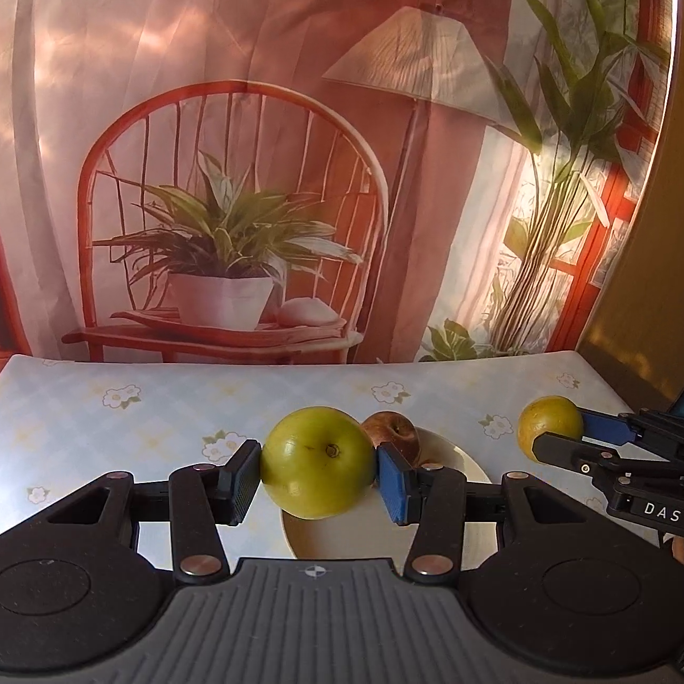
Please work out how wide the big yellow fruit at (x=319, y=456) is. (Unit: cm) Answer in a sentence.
The big yellow fruit at (x=319, y=456) is roughly 4 centimeters across.
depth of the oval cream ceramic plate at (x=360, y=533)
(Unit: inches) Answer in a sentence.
The z-distance from the camera to the oval cream ceramic plate at (x=360, y=533) is 12 inches.
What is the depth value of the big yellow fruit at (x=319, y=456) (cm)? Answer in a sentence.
The distance between the lens and the big yellow fruit at (x=319, y=456) is 13 centimeters.
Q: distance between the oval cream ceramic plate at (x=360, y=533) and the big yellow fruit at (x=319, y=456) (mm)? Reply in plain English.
Straight-line distance, the oval cream ceramic plate at (x=360, y=533) to the big yellow fruit at (x=319, y=456): 211 millimeters.
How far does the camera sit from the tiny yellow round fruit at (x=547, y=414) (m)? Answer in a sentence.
In this image, the depth of the tiny yellow round fruit at (x=547, y=414) is roughly 0.21 meters.
